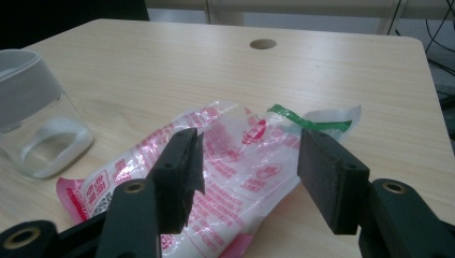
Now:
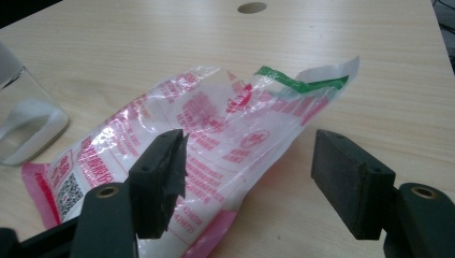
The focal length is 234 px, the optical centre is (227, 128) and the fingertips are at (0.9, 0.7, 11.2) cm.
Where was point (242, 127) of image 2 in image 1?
[257, 159]
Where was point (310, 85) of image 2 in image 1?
[317, 125]
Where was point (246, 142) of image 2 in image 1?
[261, 173]
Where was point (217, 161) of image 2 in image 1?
[236, 189]
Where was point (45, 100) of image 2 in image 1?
[74, 119]
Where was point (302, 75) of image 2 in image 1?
[309, 115]
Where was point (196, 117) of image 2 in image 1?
[215, 146]
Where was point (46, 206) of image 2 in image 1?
[79, 219]
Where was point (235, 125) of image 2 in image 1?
[250, 156]
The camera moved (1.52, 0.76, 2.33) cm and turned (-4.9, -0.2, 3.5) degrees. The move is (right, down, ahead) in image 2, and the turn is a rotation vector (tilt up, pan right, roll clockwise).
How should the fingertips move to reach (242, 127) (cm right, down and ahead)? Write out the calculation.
Same point in image 1: (257, 159)
Lens distortion: small
With the camera's turn undone = (257, 159) rotated by (4.9, 0.2, -3.5) degrees = (259, 137)
Shift in x = 259 − 242 = 17 px
Pixels from centre = 259 − 227 = 32 px
Depth = (focal length × move right − pixels from centre × move ahead) / shift = (234 × 1.52 − 32 × 2.33) / 17 = (355.68 − 74.56) / 17 = 281.12 / 17 = 16.5 cm
Right of the camera = (x − centre x) × depth / focal length = (242 − 227) × 16.5 / 234 = 1.1 cm
Down from the camera = (y − centre y) × depth / focal length = (127 − 128) × 16.5 / 234 = -0.1 cm
From the fingertips = (right, down, depth) − fingertips = (1.1, -0.1, 16.5) − (0.9, 0.7, 11.2) = (0.2, -0.8, 5.3) cm
Between the fingers? no
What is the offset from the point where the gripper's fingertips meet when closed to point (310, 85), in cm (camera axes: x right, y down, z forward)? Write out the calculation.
Same point in image 1: (317, 125)
Lens distortion: small
With the camera's turn undone = (317, 125) rotated by (4.9, 0.2, -3.5) degrees = (317, 99)
Shift in y = 99 − 85 = 14 px
Pixels from centre = 99 − 128 = -29 px
Depth = (focal length × move down − pixels from centre × move ahead) / shift = (234 × 0.76 − (-29) × 2.33) / 14 = (177.84 − (-67.57)) / 14 = 245.41 / 14 = 17.5 cm
Right of the camera = (x − centre x) × depth / focal length = (310 − 227) × 17.5 / 234 = 6.2 cm
Down from the camera = (y − centre y) × depth / focal length = (85 − 128) × 17.5 / 234 = -3.2 cm
From the fingertips = (right, down, depth) − fingertips = (6.2, -3.2, 17.5) − (0.9, 0.7, 11.2) = (5.3, -3.9, 6.3) cm
Between the fingers? no
